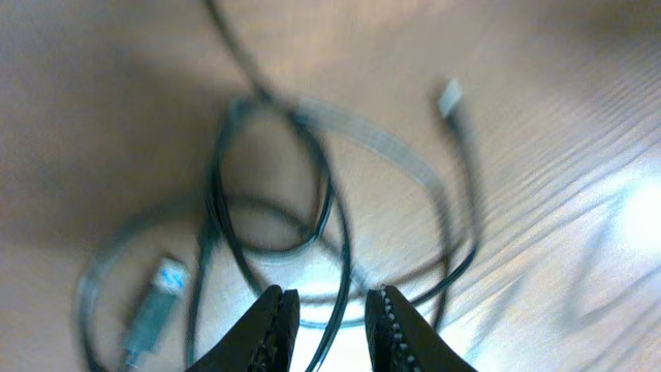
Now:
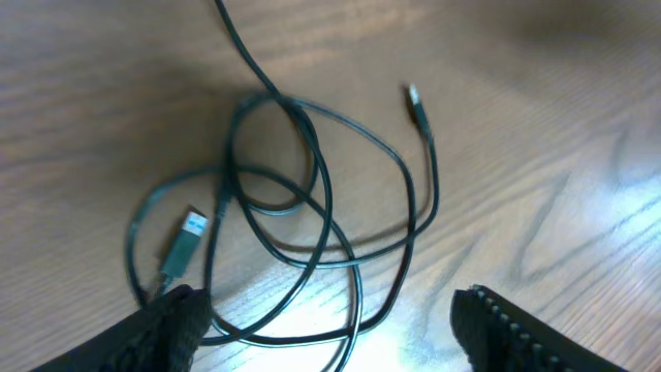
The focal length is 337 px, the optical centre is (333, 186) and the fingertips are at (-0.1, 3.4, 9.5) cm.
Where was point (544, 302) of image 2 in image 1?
[601, 349]
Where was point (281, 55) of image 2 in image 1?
[281, 49]
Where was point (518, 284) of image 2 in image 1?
[569, 328]
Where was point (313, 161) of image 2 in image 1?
[324, 187]
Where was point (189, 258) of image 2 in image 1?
[162, 325]
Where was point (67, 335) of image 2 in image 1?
out of view
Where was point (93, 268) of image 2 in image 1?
[35, 337]
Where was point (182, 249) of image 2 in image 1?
[153, 311]
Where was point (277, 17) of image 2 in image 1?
out of view
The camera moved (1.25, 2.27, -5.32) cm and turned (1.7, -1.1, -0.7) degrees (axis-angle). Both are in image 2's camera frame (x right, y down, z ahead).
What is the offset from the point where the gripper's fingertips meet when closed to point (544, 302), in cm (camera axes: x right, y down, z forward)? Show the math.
In image 1: (601, 349)
Lens distortion: small
With the camera's turn undone = (601, 349) rotated by (-1.7, 1.1, 0.7) degrees = (614, 368)
Disparity in x = 614 - 544 = 70 px
Pixels from centre = 614 - 333 = 281 px
Depth = (focal length * move right - pixels from centre * move ahead) / disparity = (337 * 1.25 - 281 * (-5.32)) / 70 = (421.25 - (-1494.92)) / 70 = 1916.17 / 70 = 27.4 cm
Right of the camera: about 17.5 cm
Down from the camera: about 9.5 cm
Offset = (right, down, depth) - fingertips = (17.5, 9.5, 27.4) - (-0.1, 3.4, 9.5) = (17.6, 6.1, 17.9) cm
Would the fingertips close on that exact spot? no
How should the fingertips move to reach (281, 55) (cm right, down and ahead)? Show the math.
In image 1: (281, 49)
Lens distortion: small
With the camera's turn undone = (281, 49) rotated by (-1.7, 1.1, 0.7) degrees = (290, 60)
Disparity in x = 290 - 281 = 9 px, too small to triangulate
Depth by eye: about 24.4 cm
Right of the camera = (x - centre x) * depth / focal length = (281 - 333) * 24.4 / 337 = -3.8 cm
Down from the camera = (y - centre y) * depth / focal length = (55 - 186) * 24.4 / 337 = -9.5 cm
Offset = (right, down, depth) - fingertips = (-3.8, -9.5, 24.4) - (-0.1, 3.4, 9.5) = (-3.7, -12.9, 14.9) cm
Would the fingertips close on that exact spot? no
